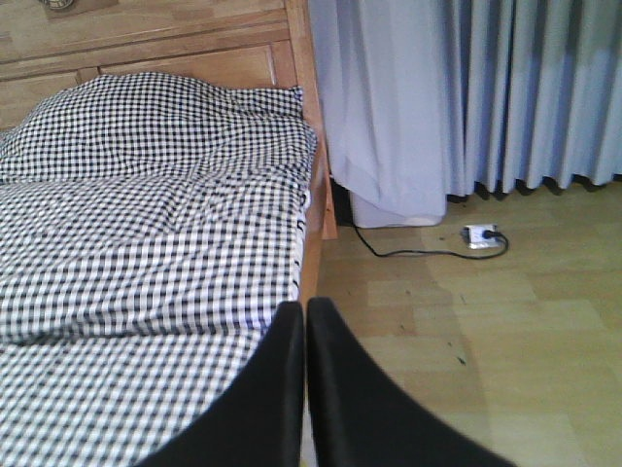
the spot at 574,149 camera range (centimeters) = 181.9
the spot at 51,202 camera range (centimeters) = 108.8
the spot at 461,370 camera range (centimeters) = 125.3
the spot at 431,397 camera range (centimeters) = 119.5
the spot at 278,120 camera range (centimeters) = 144.3
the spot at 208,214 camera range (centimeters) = 95.6
